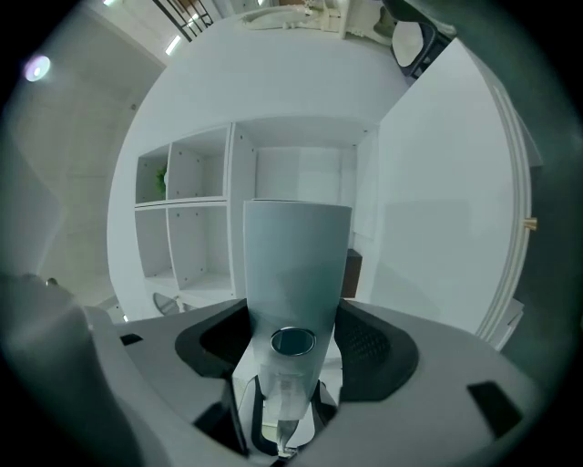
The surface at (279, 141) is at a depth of 55.3 cm.
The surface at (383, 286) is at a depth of 36.5 cm.
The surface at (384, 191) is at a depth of 38.0 cm.
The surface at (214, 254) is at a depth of 72.5 cm.
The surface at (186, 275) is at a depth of 57.0 cm.
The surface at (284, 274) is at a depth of 7.0 cm.
